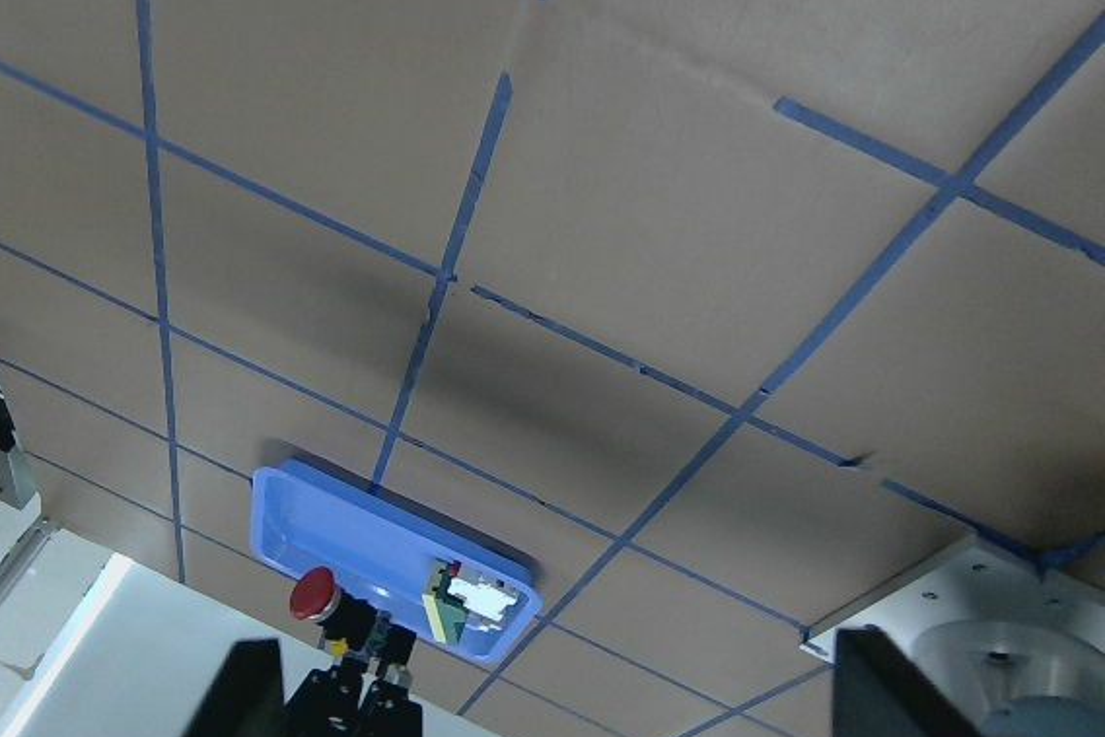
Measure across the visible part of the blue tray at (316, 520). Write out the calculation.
True span: about 33.3 cm
Edge pixels: (253, 496), (524, 627)
Apparent span = sqrt((524 - 253)^2 + (627 - 496)^2) = 301 px
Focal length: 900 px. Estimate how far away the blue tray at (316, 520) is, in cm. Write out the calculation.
Depth = focal length * true span / apparent span = 900 * 33.3 / 301 = 99.6 cm
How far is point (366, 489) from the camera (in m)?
0.952
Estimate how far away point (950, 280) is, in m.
0.512
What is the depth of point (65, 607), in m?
2.368
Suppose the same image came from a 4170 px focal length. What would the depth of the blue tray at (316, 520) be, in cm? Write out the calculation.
Depth = focal length * true span / apparent span = 4170 * 33.3 / 301 = 461.3 cm
